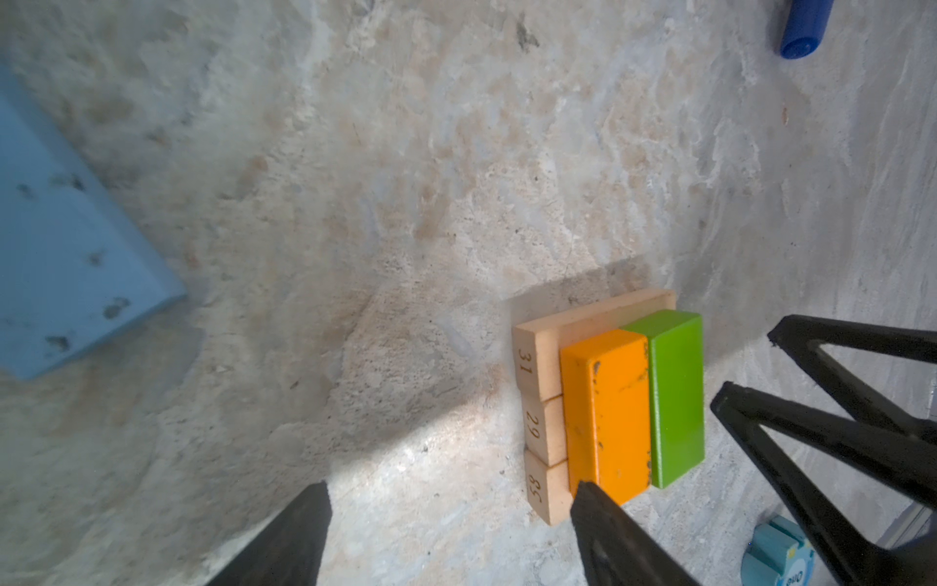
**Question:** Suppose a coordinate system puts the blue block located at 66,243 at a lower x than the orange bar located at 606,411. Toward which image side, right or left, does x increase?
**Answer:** Right.

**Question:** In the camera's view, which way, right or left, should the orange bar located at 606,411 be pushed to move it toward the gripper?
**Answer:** Left.

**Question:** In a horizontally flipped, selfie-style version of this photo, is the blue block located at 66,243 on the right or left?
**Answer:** Right.

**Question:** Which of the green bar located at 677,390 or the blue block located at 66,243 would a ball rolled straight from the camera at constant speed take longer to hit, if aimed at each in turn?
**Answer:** The green bar.

